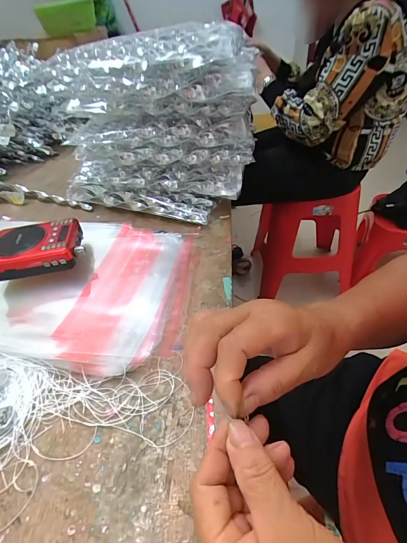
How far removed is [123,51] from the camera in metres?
0.46

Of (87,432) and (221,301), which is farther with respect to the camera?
(221,301)

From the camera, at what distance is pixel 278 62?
103.7 centimetres

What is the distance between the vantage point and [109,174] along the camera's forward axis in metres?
0.58

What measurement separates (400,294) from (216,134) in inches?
14.48

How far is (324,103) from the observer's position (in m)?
0.81

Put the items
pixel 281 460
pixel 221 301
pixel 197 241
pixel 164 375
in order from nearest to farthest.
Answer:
pixel 281 460, pixel 164 375, pixel 221 301, pixel 197 241

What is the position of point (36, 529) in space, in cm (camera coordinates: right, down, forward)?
(-13.4, 20.7, 25.2)

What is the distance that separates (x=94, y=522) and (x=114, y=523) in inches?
0.63

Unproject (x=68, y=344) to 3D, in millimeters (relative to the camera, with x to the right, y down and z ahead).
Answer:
(-158, 85, 368)

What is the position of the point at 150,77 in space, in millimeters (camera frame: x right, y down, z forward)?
(-77, -284, 459)

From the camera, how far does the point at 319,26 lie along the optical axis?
3.445 ft

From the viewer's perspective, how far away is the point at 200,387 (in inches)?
7.69

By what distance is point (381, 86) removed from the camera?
0.78 m

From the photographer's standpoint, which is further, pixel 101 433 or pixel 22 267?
pixel 22 267

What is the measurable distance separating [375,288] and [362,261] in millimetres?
1097

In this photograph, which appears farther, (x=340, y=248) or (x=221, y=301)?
(x=340, y=248)

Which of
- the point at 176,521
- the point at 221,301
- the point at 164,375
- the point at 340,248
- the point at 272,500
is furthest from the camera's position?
the point at 340,248

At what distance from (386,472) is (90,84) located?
61.0 centimetres

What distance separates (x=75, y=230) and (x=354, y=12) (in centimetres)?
80.1

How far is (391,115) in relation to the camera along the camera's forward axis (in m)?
0.83

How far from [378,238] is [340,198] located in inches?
12.27

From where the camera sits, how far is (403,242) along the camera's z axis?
1174 mm
